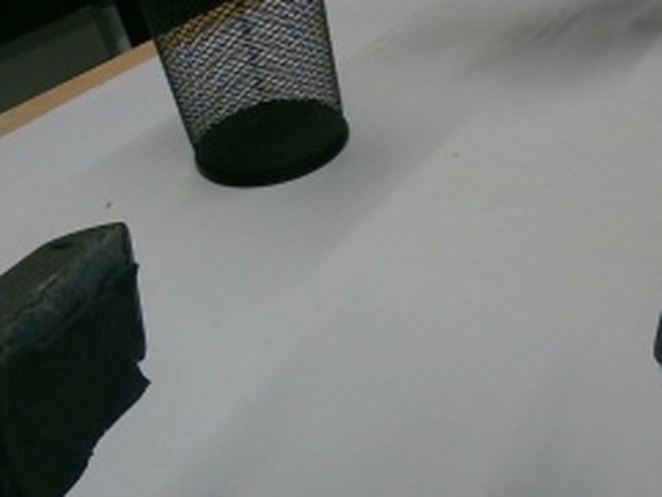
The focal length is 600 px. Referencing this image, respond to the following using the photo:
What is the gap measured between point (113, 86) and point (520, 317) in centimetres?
35.6

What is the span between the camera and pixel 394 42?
1.376 feet

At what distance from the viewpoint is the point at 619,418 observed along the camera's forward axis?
0.162 metres

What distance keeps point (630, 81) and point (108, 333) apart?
0.321m

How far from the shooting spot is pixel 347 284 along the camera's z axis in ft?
0.747

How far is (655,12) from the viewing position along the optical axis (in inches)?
15.47

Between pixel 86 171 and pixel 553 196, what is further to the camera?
pixel 86 171

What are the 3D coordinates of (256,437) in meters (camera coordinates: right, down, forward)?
(-0.022, 0.058, 0.180)

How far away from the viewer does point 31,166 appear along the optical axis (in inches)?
14.18

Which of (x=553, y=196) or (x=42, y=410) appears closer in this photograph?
(x=42, y=410)

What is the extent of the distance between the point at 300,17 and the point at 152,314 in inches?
5.54

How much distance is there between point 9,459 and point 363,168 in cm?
24.1

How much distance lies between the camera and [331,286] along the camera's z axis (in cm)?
22.8

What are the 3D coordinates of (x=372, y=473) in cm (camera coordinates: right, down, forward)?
(1.2, 6.3, 16.3)

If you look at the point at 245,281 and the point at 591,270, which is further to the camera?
the point at 245,281

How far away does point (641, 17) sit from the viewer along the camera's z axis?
38.8cm

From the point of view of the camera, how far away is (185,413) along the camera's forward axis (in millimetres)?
192
